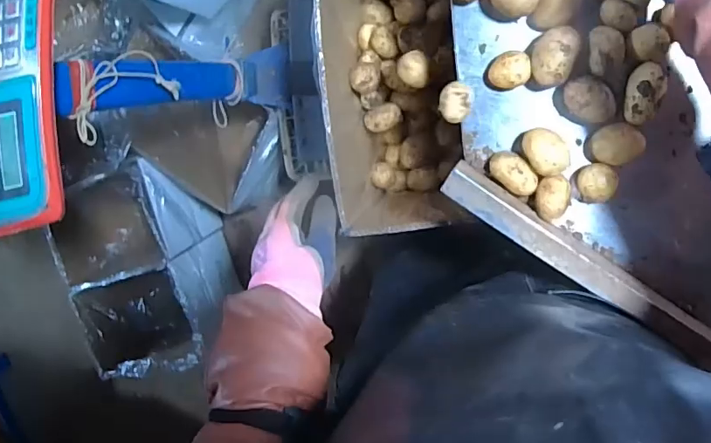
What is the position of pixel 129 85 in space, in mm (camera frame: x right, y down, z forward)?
(-312, -164, 647)

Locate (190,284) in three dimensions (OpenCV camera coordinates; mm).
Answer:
(-421, 150, 1289)

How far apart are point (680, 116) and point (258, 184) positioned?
35.60 inches

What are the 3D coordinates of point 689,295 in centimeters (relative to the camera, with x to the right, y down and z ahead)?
(34.5, 8.2, 48.1)

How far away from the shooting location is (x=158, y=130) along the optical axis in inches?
52.30

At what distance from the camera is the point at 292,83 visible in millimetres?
965

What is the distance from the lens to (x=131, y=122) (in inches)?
47.99

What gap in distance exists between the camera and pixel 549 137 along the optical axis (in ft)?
1.54

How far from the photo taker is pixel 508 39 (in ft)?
1.60

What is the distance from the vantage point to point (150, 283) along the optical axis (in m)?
1.38

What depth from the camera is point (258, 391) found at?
42.3 centimetres

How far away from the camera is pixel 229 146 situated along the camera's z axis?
1.27 metres

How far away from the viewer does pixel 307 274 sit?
0.50m
